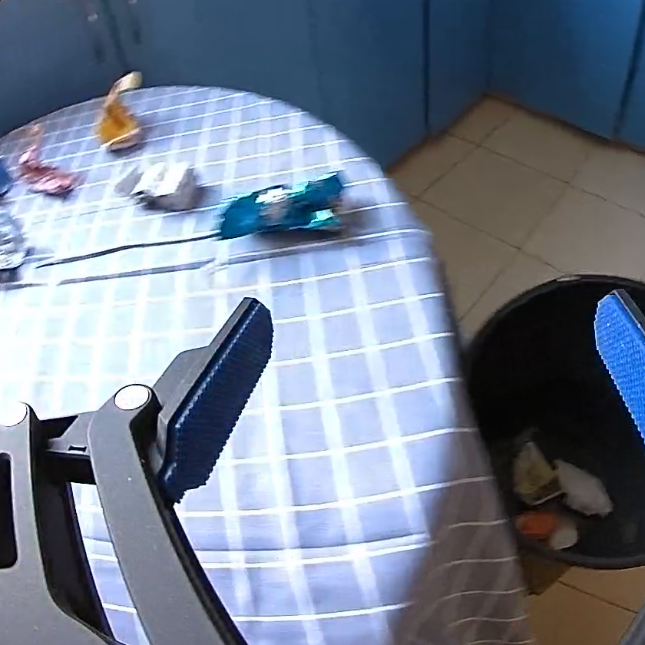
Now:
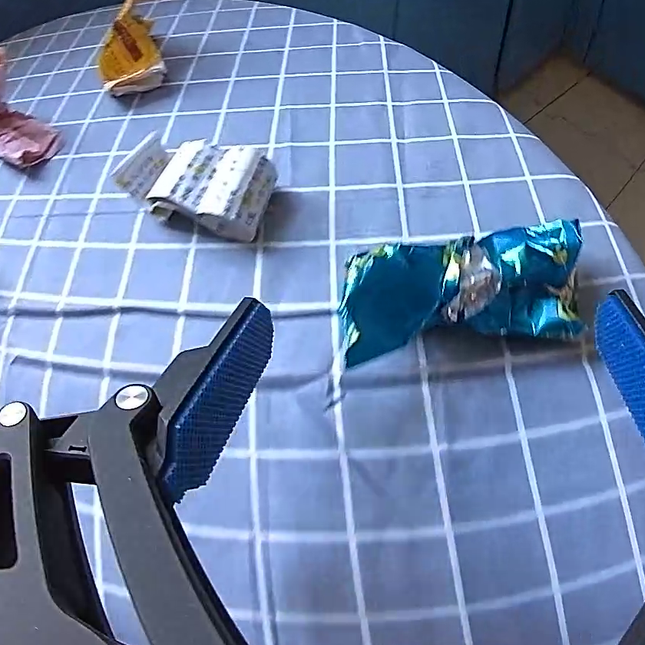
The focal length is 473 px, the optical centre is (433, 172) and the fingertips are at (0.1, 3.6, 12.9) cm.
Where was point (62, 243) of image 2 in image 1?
[87, 226]
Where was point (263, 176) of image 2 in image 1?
[190, 176]
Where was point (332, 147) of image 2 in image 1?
[234, 161]
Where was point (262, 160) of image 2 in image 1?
[193, 168]
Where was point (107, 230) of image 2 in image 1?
[114, 216]
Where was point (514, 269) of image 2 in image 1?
[300, 195]
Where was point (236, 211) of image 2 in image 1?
[177, 194]
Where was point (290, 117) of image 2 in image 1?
[213, 149]
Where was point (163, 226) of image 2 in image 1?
[144, 209]
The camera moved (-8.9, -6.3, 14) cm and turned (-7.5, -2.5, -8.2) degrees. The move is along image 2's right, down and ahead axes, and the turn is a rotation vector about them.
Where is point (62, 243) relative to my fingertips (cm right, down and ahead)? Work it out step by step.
Match in image 1: (87, 226)
Lens distortion: too large to triangulate
Depth ≈ 15.1 cm
Right of the camera ≈ -15.5 cm
Down from the camera ≈ 3.0 cm
From the fingertips = (right, down, depth) - fingertips = (-15.5, 3.0, 15.1) - (0.1, 3.6, 12.9) = (-15.6, -0.6, 2.2) cm
If I closed now, would that point be between the fingertips? no
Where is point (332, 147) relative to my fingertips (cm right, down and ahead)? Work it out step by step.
Match in image 1: (234, 161)
Lens distortion: small
Corrected for the turn = (234, 161) rotated by (7.5, 2.5, 8.2) degrees = (263, 72)
Shift in y = 72 - 147 = -75 px
Pixels from centre = 72 - 172 = -100 px
Depth = (focal length * move down - pixels from centre * move ahead) / shift = (473 * (-6.3) - (-100) * 14) / (-75) = (-2979.9 - (-1400)) / (-75) = -1579.9 / (-75) = 21.1 cm
Right of the camera = (x - centre x) * depth / focal length = (332 - 433) * 21.1 / 473 = -4.5 cm
Down from the camera = (y - centre y) * depth / focal length = (147 - 172) * 21.1 / 473 = -1.1 cm
From the fingertips = (right, down, depth) - fingertips = (-4.5, -1.1, 21.1) - (0.1, 3.6, 12.9) = (-4.6, -4.7, 8.2) cm
If I closed now, would that point be between the fingertips? no
